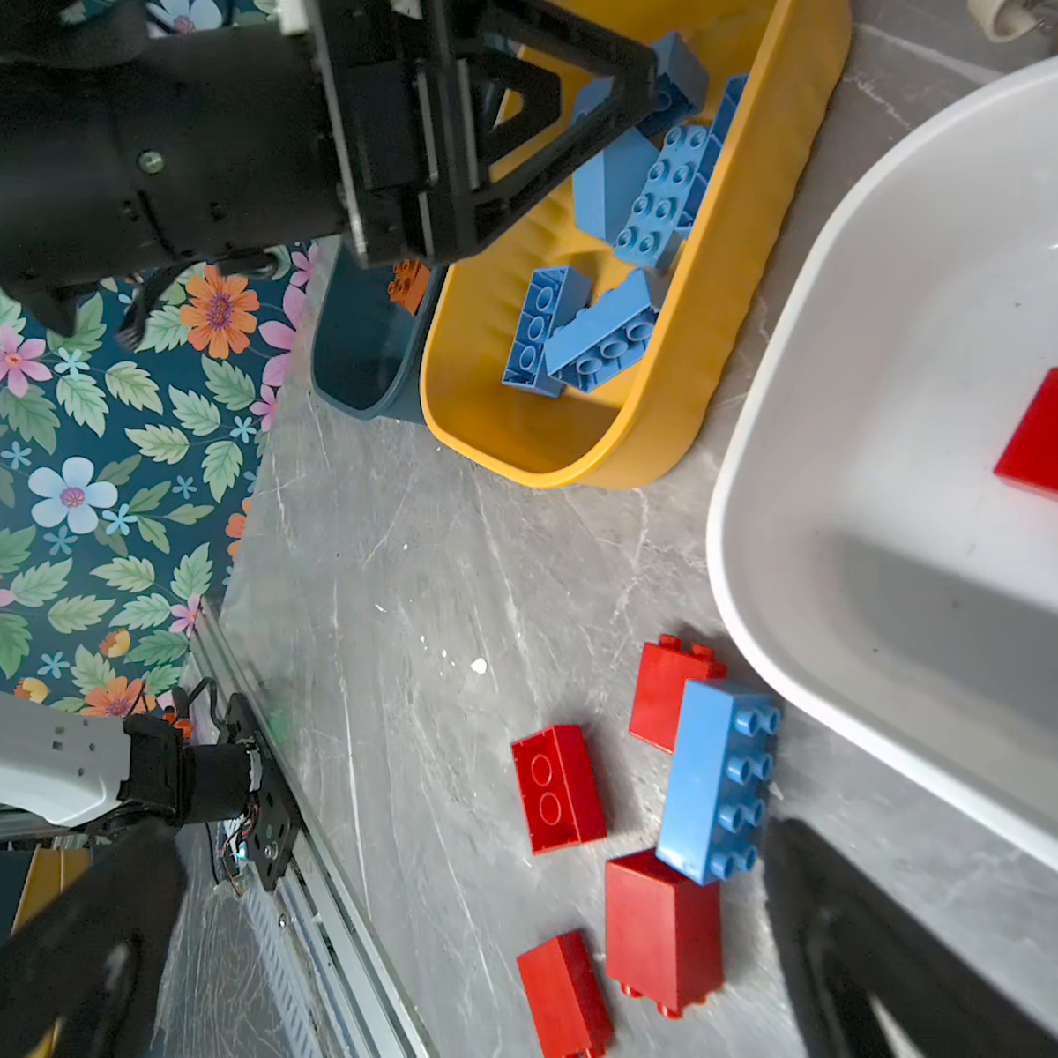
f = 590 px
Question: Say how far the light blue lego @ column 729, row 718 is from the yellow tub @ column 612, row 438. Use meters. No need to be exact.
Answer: Straight line: 0.10 m.

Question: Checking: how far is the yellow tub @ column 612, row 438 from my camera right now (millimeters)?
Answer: I'd estimate 229 mm.

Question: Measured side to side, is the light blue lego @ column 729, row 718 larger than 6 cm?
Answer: No

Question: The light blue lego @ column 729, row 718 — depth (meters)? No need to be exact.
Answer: Depth: 0.21 m.

